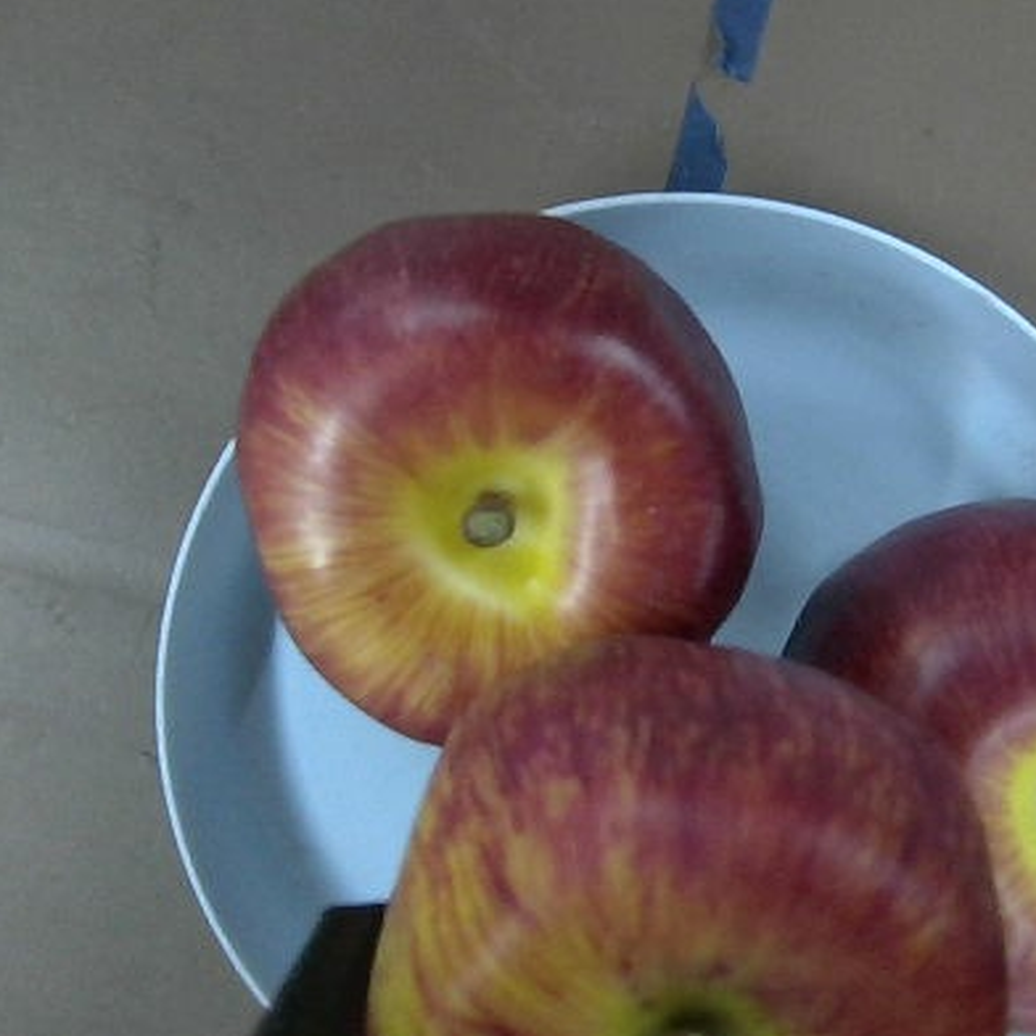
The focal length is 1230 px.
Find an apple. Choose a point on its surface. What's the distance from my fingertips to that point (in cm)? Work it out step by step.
Where the fingertips would meet: at (760, 929), depth ≈ 16.0 cm
Apple: at (495, 442), depth ≈ 15.7 cm
Forward = object depth − fingertip depth = 15.7 − 16.0 = -0.3 cm
Right of the fingertips ≈ -3.4 cm
Down from the fingertips ≈ -6.4 cm
Distance = √(forward² + right² + down²) = √((-0.3)² + (-3.4)² + (-6.4)²) = 7.3 cm
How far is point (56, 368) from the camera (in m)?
0.226
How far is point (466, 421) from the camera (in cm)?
15.6
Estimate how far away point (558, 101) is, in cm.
22.1
